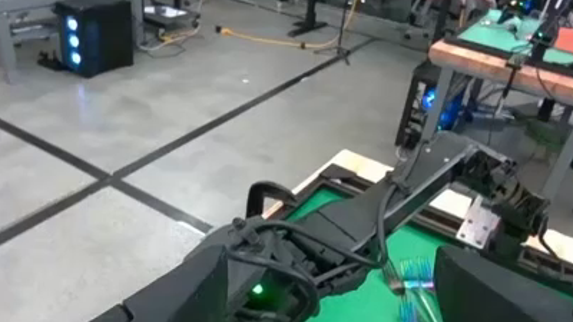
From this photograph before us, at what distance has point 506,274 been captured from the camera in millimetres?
87

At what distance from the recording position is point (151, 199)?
2195 millimetres

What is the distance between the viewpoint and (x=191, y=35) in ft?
14.311

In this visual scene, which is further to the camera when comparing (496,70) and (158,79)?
(158,79)

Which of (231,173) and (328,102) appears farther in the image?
(328,102)

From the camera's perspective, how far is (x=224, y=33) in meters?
4.480

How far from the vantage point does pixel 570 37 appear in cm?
229.9

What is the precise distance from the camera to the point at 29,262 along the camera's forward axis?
1.761 m

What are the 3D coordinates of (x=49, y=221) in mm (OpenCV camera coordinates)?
(-1017, 259, 1977)

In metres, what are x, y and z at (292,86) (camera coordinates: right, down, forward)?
(0.049, -0.565, 3.592)

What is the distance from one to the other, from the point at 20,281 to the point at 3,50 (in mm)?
1944

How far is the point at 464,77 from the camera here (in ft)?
8.769

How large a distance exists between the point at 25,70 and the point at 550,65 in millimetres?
3212

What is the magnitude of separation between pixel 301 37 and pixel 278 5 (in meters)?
1.154

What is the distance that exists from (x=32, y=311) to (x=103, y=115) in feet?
5.018

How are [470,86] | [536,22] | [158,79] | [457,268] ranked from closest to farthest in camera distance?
1. [457,268]
2. [536,22]
3. [470,86]
4. [158,79]

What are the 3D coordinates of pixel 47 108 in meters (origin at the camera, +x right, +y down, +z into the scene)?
(-1.459, -0.322, 2.855)

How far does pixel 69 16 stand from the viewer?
311.6 cm

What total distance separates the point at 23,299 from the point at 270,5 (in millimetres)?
4660

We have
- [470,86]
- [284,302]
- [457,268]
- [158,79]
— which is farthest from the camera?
[158,79]

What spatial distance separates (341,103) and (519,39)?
141.3 cm

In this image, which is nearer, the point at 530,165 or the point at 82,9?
the point at 530,165

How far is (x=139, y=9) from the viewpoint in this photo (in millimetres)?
3631
